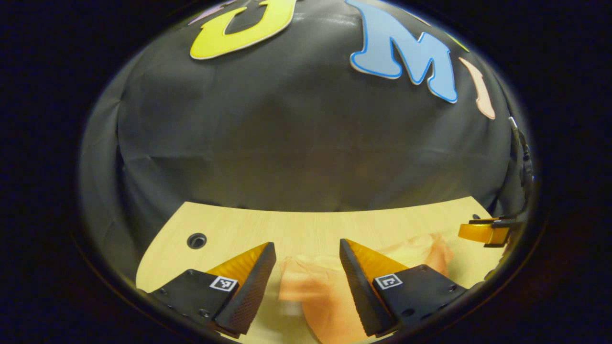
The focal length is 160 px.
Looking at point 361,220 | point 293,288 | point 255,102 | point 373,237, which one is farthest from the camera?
point 361,220

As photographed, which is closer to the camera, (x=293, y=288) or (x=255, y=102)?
(x=293, y=288)

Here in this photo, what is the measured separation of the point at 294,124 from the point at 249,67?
6.67 inches

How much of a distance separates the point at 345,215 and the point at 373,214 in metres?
0.08

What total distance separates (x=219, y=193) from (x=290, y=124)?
27.2 cm

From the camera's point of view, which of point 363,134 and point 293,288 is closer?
point 293,288

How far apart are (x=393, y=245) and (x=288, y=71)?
454 mm

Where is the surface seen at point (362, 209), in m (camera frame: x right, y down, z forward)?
(0.151, 0.104, 0.380)

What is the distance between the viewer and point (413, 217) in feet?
1.09

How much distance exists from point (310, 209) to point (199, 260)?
30.3 cm

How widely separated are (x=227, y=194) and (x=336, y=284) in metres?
0.34

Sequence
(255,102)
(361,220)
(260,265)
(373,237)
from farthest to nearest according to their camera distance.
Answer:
(361,220) > (373,237) > (255,102) > (260,265)

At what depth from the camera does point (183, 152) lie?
294mm

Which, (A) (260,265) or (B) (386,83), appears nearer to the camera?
(A) (260,265)

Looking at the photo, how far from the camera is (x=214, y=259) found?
0.22 meters

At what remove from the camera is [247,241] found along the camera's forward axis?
282 millimetres

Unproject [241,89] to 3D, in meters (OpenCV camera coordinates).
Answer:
(-0.124, -0.190, 0.234)

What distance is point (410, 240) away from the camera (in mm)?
265

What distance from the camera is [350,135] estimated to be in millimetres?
282

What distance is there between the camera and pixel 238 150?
0.30 metres

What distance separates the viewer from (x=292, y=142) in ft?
0.96

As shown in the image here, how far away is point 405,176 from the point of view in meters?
0.33

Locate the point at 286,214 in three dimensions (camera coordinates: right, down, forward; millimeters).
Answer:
(-49, 110, 371)
